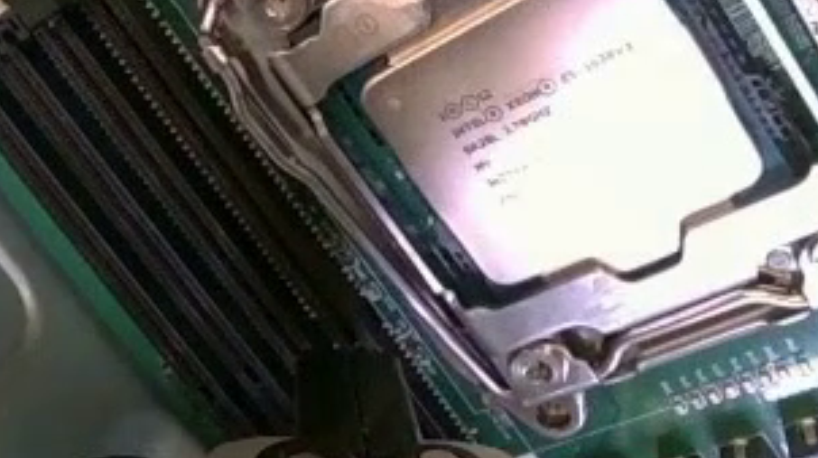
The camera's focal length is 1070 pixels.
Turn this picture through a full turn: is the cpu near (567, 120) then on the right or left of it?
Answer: Right
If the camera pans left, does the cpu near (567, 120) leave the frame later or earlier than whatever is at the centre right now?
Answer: Earlier
